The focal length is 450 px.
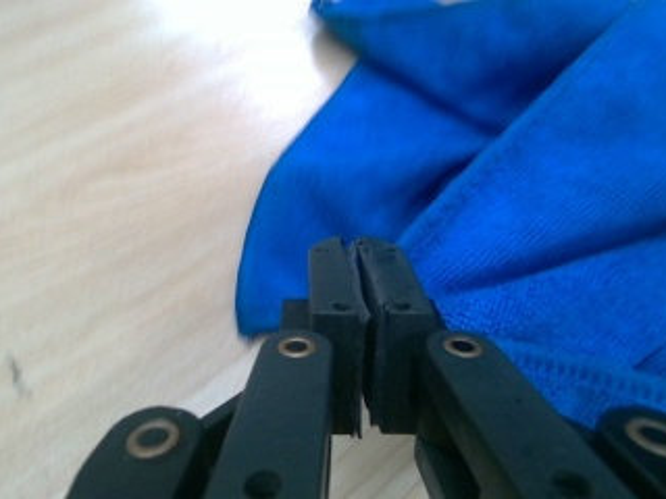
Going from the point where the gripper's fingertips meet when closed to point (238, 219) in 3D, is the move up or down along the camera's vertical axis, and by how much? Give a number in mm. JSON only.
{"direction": "up", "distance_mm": 20}

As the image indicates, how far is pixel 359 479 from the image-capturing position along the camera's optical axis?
0.129 metres

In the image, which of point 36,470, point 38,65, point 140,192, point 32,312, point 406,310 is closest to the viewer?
point 406,310

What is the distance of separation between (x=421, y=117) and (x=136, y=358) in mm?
153

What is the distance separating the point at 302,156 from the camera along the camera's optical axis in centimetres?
18.5

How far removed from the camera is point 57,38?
245 millimetres

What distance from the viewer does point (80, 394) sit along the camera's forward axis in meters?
0.139

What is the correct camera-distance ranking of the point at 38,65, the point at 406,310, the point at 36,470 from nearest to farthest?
the point at 406,310 < the point at 36,470 < the point at 38,65

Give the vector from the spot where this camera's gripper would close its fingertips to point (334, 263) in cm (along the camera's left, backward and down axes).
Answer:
(0.2, 1.7, -0.5)

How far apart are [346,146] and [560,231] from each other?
0.298 feet

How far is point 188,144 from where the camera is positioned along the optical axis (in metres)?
0.201

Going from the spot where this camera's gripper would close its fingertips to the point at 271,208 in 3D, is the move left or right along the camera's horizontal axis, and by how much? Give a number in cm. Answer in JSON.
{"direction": "left", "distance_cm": 2.5}

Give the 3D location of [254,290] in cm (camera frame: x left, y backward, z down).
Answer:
(2.7, -15.3, 1.4)

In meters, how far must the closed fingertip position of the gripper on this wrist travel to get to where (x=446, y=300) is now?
0.026

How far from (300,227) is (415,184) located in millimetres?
48

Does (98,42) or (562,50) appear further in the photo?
(98,42)

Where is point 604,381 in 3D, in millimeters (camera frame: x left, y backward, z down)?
(-57, -98, 28)

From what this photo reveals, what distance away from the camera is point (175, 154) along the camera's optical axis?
0.197 metres

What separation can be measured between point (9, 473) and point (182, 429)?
0.111 m

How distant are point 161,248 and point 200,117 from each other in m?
0.075

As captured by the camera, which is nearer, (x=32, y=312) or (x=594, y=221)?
(x=594, y=221)

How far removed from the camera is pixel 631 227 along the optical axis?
0.442 feet

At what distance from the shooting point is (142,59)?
0.774 feet

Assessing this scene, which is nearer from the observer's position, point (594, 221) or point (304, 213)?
point (594, 221)

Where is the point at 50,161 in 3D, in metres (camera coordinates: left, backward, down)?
(0.127, -0.194, -0.040)

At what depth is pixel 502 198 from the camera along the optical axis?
0.448ft

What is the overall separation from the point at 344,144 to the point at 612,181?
96 millimetres
